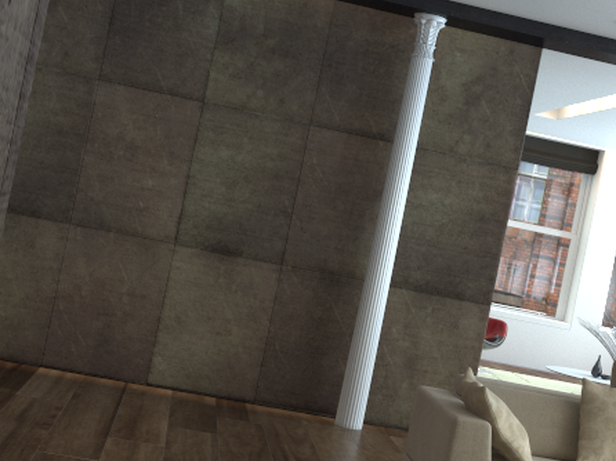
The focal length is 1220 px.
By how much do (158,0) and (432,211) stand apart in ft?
7.91

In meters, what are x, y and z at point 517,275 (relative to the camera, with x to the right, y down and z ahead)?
(2.77, 0.59, 16.05)

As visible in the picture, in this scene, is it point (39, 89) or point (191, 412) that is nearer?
point (191, 412)

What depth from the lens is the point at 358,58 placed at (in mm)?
8642

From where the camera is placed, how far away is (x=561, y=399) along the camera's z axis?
6.39m

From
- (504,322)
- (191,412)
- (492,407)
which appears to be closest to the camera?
(492,407)

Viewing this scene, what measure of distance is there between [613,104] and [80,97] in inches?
219

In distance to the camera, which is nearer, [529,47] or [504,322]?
[529,47]

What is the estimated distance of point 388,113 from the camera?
868 centimetres

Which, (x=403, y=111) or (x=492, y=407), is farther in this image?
(x=403, y=111)

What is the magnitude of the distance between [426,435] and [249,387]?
267 cm

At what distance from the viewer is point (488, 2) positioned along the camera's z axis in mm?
8038

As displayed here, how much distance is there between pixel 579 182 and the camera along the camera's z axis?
52.9ft

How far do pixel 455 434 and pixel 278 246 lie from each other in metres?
3.21

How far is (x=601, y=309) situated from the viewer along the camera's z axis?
15.8 m

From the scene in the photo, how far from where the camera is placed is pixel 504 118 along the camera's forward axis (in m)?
8.75

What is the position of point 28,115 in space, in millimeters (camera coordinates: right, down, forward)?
(-1884, -781, 8461)

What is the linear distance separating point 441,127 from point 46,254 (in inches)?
113

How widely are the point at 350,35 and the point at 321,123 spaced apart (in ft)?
2.16

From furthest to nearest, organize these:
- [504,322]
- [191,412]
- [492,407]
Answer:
[504,322] > [191,412] > [492,407]

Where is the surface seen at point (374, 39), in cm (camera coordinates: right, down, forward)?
(48, -135, 865)

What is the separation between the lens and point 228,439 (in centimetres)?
719

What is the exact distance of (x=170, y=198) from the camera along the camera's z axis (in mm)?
8554
